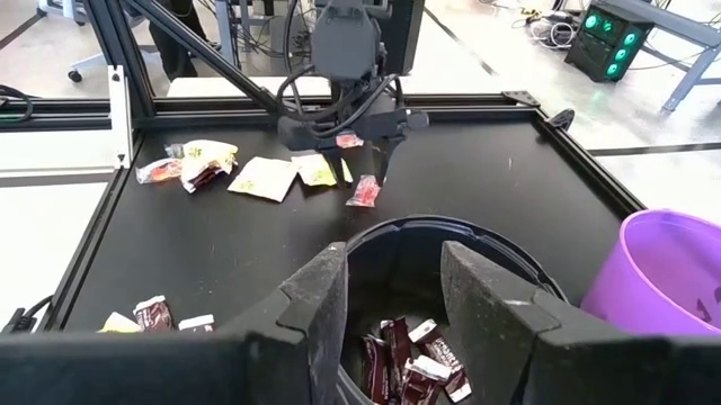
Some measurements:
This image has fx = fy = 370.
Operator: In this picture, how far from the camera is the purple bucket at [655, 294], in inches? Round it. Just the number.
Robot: 12
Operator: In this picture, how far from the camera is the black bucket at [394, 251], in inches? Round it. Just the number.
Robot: 13
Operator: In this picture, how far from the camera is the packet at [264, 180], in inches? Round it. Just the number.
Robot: 21
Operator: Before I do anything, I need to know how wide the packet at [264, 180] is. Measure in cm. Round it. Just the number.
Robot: 8
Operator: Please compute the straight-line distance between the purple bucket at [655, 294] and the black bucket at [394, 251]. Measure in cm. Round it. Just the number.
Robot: 22
